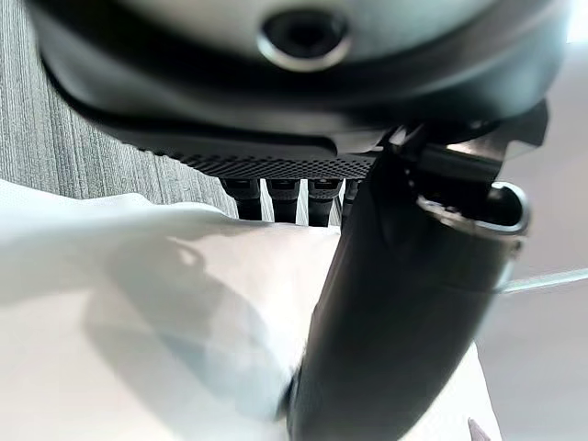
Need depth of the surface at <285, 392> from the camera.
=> Around 10.3 centimeters.
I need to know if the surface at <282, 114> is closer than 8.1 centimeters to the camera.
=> yes
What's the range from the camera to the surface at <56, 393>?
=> Roughly 7.7 centimeters from the viewpoint.
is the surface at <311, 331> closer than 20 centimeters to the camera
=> yes
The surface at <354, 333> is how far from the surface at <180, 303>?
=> Best guess: 6.9 centimeters.
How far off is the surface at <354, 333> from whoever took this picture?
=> I'd say 6.9 centimeters.
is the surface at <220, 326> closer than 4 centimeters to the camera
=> no
